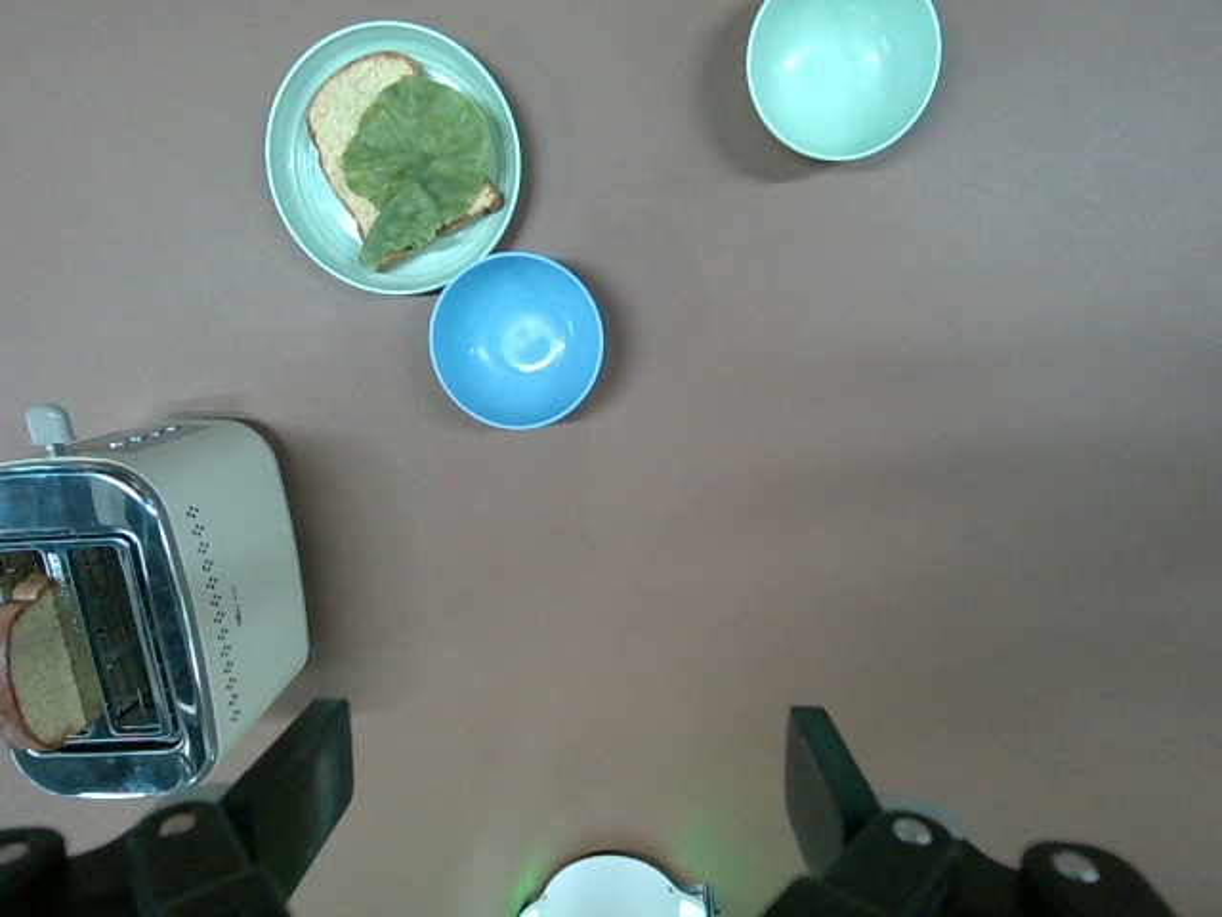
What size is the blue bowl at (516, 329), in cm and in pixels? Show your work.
Actual span ≈ 13.5 cm
Edge pixels: (516, 253), (516, 428)
Apparent span = 428 - 253 = 175 px
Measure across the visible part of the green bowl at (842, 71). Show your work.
Actual span ≈ 13.1 cm
Edge pixels: (749, 80), (936, 80)
Apparent span = 936 - 749 = 187 px
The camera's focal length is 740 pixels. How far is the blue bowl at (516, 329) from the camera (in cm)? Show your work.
Depth = focal length × actual span / apparent span = 740 × 13.5 / 175 = 57.1 cm
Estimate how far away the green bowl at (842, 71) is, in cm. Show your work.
Depth = focal length × actual span / apparent span = 740 × 13.1 / 187 = 51.8 cm
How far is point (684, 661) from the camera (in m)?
0.68
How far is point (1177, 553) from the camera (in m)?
0.65
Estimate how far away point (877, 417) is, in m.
0.63
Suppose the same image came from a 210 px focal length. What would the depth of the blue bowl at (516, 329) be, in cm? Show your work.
Depth = focal length × actual span / apparent span = 210 × 13.5 / 175 = 16.2 cm
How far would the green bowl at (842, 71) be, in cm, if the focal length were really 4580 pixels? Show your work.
Depth = focal length × actual span / apparent span = 4580 × 13.1 / 187 = 320.8 cm
